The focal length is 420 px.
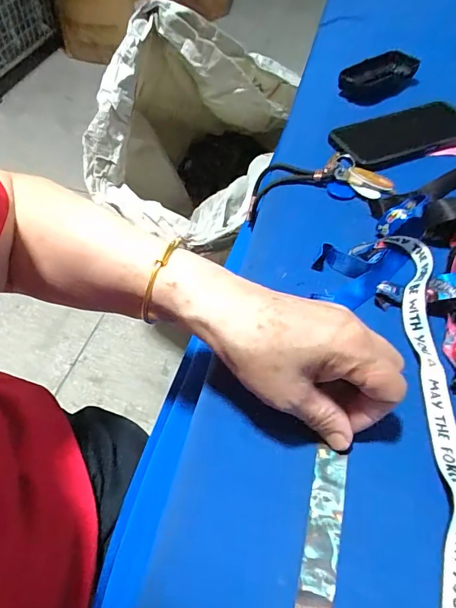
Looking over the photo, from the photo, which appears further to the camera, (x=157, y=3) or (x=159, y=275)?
(x=157, y=3)

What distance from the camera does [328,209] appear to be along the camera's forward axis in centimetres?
45.2

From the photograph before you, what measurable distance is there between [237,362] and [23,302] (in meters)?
1.256

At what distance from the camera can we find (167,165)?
1.065 meters

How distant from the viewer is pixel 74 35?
7.678 ft

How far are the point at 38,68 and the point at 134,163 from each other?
70.83 inches

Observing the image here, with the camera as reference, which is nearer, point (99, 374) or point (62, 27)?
point (99, 374)

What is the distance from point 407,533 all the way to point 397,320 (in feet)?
0.523

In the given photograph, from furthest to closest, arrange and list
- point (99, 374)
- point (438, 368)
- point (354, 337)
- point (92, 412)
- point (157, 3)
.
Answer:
point (99, 374) > point (157, 3) > point (92, 412) > point (438, 368) > point (354, 337)

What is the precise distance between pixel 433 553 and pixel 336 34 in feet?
3.064

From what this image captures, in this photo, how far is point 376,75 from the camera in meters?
0.580

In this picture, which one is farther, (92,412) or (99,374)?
(99,374)

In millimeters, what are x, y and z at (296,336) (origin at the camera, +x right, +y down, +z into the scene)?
(39, 19, 244)

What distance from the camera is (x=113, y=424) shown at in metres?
0.442

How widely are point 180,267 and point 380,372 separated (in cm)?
13.8

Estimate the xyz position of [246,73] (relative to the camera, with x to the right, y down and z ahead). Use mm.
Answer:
(35, -463, 854)

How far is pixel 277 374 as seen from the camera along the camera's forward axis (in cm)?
24.6

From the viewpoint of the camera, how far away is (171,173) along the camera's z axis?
1070 mm

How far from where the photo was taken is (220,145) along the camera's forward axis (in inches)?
57.09

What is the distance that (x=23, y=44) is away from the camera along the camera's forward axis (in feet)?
7.285

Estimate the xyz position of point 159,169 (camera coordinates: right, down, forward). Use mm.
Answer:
(-174, -337, 1042)

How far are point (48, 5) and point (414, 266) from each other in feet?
8.868

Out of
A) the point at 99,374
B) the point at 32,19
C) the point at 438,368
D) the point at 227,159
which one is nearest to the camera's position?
the point at 438,368
